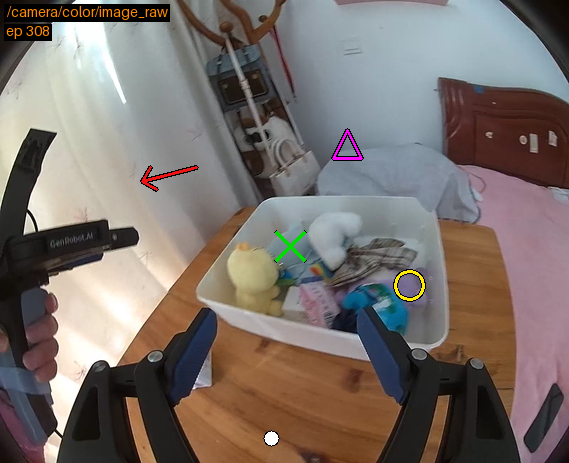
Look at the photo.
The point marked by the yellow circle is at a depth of 9.0 in.
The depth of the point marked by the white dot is 7.5 in.
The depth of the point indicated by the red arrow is 15.6 in.
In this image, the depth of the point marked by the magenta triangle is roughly 37.3 in.
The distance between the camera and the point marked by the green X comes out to 13.3 in.
